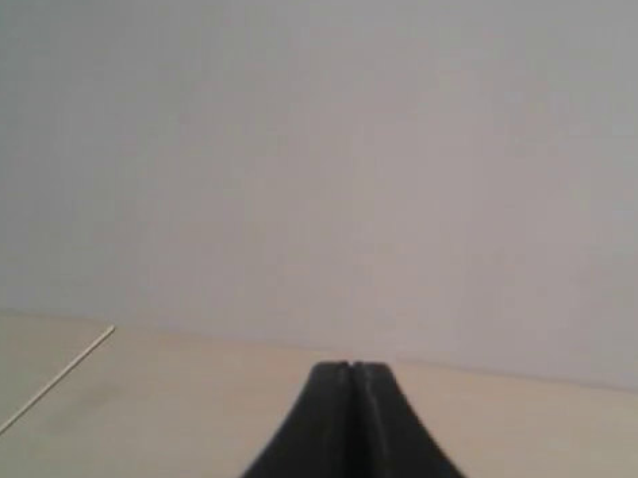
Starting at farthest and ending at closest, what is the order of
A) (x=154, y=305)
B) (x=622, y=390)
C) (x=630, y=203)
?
1. (x=154, y=305)
2. (x=622, y=390)
3. (x=630, y=203)

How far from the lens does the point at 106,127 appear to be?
28.87 inches

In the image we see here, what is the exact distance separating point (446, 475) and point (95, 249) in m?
0.760

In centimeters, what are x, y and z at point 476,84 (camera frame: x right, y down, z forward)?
(15.3, -15.0, 63.9)

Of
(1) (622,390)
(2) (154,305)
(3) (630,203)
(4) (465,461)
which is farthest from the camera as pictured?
(2) (154,305)

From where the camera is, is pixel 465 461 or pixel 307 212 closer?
pixel 465 461

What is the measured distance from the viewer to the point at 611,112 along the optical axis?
622 mm

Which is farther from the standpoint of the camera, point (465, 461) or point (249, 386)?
point (249, 386)

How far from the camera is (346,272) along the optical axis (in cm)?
73.3

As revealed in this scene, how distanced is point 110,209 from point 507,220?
439 mm

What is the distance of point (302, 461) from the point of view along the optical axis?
0.083 meters

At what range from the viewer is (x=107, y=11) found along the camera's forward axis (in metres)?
0.684

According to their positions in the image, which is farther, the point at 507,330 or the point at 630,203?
the point at 507,330

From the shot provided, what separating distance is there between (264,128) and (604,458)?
17.98 inches

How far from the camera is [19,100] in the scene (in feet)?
2.432

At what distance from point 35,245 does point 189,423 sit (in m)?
0.320

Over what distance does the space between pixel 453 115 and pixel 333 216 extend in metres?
0.166

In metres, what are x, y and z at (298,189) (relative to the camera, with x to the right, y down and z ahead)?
(-0.022, -0.053, 0.713)

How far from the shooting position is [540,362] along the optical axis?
2.365 ft

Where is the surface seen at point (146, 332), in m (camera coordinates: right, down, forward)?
(-0.203, 0.111, 0.800)

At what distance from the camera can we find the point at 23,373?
705 mm

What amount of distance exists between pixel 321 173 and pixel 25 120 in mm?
332

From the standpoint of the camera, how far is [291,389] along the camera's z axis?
0.687m
